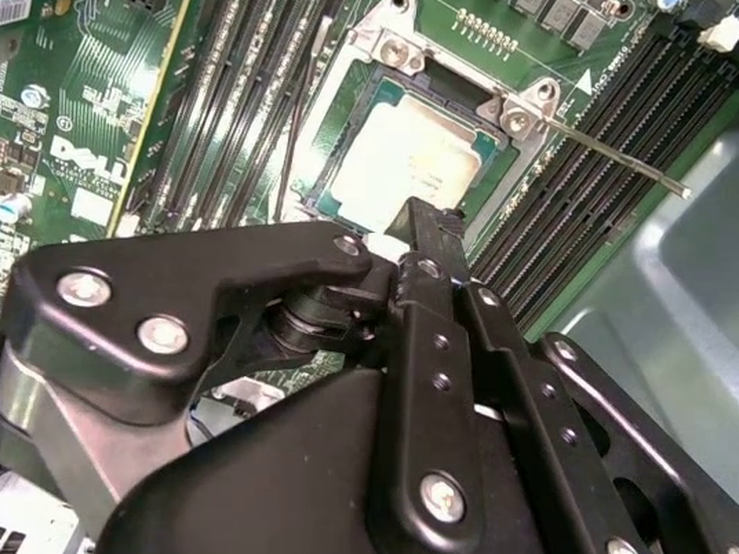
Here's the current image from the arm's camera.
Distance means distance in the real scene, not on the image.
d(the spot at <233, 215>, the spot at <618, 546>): 6.6 inches
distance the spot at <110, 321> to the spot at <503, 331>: 3.1 inches
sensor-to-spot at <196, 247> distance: 3.5 inches
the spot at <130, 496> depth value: 2.2 inches
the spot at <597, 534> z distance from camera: 2.7 inches
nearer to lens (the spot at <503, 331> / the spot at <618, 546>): The spot at <618, 546>
